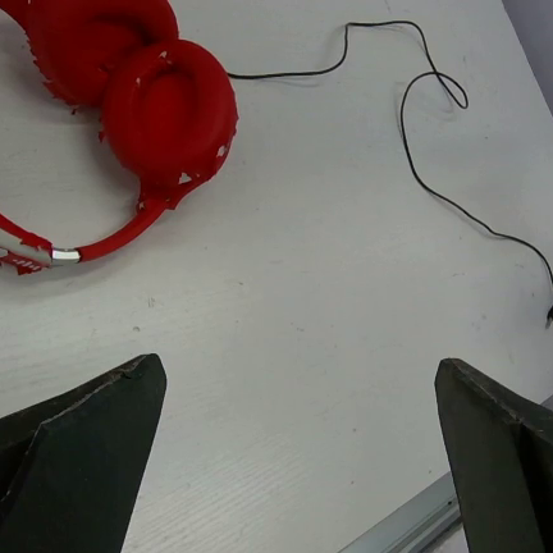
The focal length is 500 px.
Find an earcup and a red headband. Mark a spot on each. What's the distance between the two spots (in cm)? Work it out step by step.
Earcup: pixel (169, 105), depth ≈ 30.4 cm
Red headband: pixel (113, 56), depth ≈ 29.8 cm
Difference in the image plane ≈ 4.2 cm
Depth difference = 30.4 − 29.8 = 0.6 cm
Distance = √(difference in the image plane² + depth difference²) = √(4.2² + 0.6²) = 4.2 cm
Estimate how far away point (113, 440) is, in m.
0.116
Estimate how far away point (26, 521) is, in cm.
8.2
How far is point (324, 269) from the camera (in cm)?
40.4
